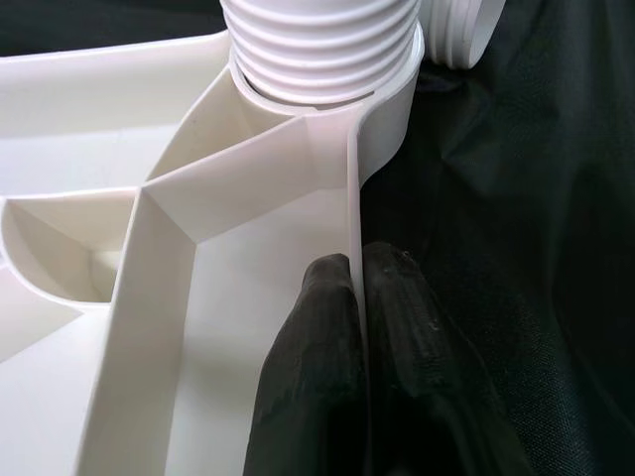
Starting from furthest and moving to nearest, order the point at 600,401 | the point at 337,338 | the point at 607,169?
the point at 607,169 → the point at 600,401 → the point at 337,338

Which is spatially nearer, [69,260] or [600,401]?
[600,401]

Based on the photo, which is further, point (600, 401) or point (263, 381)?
point (600, 401)

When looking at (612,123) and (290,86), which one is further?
(612,123)

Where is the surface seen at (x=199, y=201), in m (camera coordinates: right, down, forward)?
(-0.039, -0.011, 0.128)

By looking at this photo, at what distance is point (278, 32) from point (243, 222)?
69 mm

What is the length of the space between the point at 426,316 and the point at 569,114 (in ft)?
0.389

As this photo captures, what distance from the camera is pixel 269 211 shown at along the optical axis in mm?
142

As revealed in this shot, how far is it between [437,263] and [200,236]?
0.080 m

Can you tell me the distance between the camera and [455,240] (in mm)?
127

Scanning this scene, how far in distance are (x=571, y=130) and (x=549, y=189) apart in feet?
0.086

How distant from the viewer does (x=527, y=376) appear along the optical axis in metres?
0.105

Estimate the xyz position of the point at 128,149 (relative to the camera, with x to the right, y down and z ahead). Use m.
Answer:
(-0.084, -0.038, 0.175)

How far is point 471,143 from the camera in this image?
143mm

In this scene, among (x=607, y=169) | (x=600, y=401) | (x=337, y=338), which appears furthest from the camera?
(x=607, y=169)

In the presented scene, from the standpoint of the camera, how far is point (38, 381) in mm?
135

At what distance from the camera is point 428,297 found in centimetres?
6.7

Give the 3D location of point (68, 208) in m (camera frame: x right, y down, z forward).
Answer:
(-0.083, -0.009, 0.132)

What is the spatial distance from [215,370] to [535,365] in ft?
0.294

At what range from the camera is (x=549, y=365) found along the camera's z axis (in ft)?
0.346

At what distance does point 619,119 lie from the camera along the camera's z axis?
0.446ft

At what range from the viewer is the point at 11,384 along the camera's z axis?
136 millimetres

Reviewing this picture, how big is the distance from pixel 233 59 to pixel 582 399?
0.447 ft
